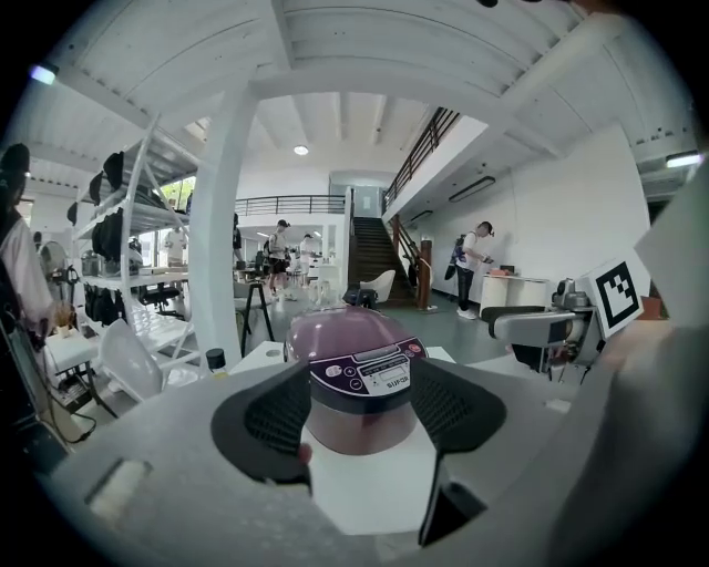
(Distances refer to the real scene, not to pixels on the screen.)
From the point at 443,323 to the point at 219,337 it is 2.63 m.
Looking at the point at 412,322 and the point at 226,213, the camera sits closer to the point at 226,213.
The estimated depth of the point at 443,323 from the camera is 2.29 m.
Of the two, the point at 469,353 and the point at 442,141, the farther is the point at 442,141.
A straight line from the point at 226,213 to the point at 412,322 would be 2.53 m long.
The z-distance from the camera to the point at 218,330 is 0.92 m.
